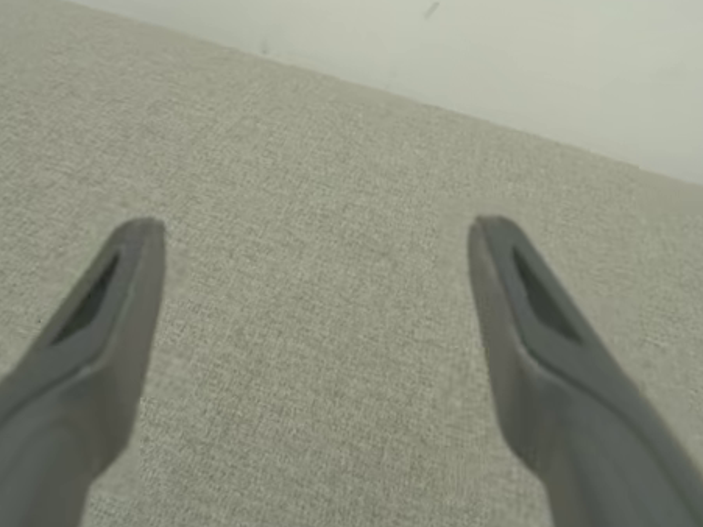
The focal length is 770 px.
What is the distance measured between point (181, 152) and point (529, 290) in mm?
242

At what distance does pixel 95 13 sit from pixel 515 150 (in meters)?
0.250

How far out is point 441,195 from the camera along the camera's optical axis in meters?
0.332

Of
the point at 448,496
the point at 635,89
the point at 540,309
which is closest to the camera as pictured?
the point at 540,309

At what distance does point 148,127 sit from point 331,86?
4.96 inches

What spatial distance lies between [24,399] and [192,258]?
0.189m

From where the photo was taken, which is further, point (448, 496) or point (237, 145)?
point (237, 145)

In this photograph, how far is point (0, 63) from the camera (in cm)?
33.7

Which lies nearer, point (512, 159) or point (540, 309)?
point (540, 309)

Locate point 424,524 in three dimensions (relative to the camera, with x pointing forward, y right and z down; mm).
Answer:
(213, 19, 68)

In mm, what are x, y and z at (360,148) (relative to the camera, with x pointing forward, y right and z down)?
(352, 4, -53)

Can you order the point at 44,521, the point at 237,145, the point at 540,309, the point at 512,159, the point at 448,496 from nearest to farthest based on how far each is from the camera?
the point at 44,521, the point at 540,309, the point at 448,496, the point at 237,145, the point at 512,159

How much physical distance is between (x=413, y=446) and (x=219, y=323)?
2.75 inches

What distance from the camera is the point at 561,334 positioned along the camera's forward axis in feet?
0.295

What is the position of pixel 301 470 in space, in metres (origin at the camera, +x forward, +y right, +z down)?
(0.216, -0.014, 0.055)

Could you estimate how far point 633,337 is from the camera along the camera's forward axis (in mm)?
287

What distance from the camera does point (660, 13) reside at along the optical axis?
1.637ft

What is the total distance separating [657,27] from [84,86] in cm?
37.8

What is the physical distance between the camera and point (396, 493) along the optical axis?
218mm

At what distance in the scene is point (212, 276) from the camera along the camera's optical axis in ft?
0.855

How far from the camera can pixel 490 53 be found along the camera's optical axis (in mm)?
544

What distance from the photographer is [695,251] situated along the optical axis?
348 mm

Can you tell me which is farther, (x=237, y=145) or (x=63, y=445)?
(x=237, y=145)
